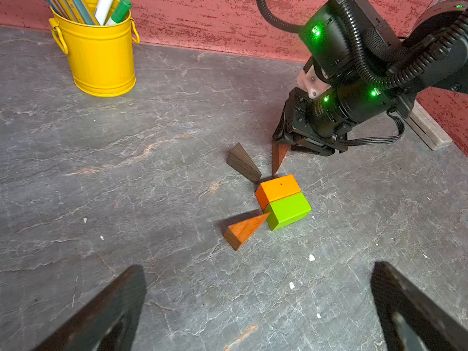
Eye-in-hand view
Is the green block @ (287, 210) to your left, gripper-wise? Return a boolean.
false

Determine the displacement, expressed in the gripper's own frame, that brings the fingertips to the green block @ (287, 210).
right 0.041 m, down 0.139 m, forward 0.191 m

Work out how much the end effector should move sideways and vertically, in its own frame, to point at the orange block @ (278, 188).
right 0.029 m, down 0.124 m

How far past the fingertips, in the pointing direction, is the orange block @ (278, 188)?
0.217 m

